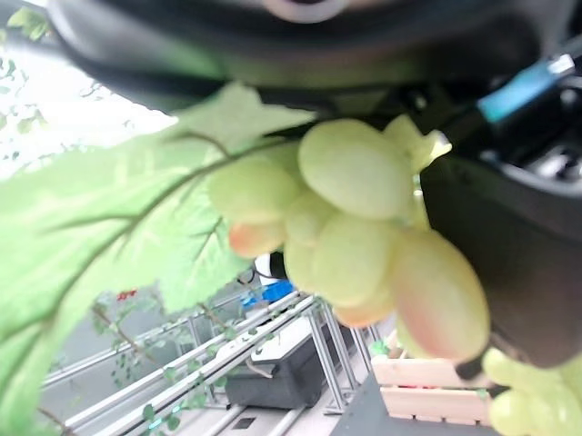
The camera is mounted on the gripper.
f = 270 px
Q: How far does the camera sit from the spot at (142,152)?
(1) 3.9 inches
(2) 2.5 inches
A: 2
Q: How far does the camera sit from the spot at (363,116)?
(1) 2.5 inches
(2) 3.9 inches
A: 1
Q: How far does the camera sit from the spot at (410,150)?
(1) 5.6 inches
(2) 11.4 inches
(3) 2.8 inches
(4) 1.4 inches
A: 3
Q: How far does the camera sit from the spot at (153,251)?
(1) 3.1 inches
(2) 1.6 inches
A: 1
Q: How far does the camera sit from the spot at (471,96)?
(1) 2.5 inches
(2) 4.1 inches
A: 1
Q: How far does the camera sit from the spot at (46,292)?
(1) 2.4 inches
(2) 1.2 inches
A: 1
